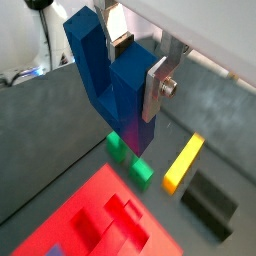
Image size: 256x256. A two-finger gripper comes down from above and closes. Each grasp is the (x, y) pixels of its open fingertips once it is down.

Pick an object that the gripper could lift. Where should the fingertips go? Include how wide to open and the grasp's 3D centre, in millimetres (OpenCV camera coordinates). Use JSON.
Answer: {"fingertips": [[175, 156], [191, 171]], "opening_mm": 59, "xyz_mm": [190, 85, 508]}

